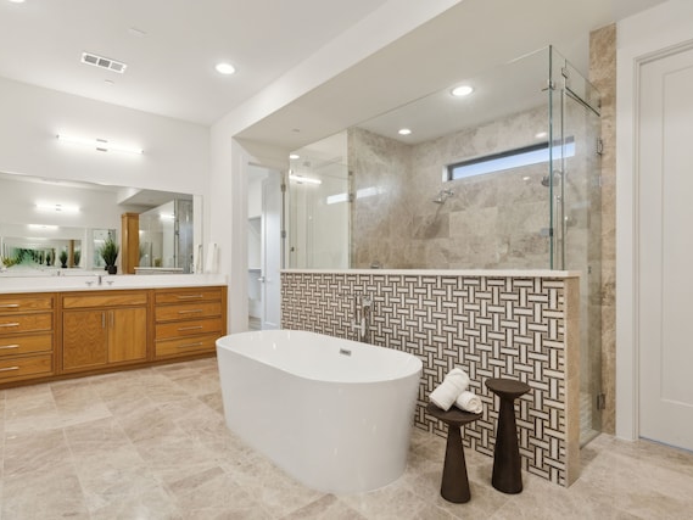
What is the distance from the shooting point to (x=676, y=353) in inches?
88.4

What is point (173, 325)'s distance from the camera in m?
3.98

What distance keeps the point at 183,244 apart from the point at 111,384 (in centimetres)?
170

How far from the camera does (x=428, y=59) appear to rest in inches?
108

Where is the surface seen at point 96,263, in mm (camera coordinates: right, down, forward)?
(-2598, 38, 3935)

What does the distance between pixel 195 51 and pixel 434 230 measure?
2.87 metres

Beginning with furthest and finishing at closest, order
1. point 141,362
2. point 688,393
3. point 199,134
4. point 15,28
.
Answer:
1. point 199,134
2. point 141,362
3. point 15,28
4. point 688,393

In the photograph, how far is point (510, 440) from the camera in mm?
1782

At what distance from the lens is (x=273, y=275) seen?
5.07m

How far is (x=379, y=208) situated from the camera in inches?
165

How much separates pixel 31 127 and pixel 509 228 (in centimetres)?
459

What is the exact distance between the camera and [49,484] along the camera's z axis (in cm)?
177

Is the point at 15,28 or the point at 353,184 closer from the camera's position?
the point at 15,28

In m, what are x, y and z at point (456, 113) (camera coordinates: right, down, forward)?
(1.02, -1.36, 3.61)

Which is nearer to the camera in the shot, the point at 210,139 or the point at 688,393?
the point at 688,393

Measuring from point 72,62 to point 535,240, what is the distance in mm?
3961

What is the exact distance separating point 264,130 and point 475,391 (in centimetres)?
332

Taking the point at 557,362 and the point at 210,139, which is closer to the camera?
the point at 557,362

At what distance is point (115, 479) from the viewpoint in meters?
1.82

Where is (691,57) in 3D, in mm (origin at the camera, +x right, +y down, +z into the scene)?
(1941, -1140, 2209)

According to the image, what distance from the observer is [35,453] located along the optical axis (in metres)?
2.06

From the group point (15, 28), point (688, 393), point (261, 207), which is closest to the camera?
point (688, 393)

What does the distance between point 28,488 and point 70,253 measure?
2.69m
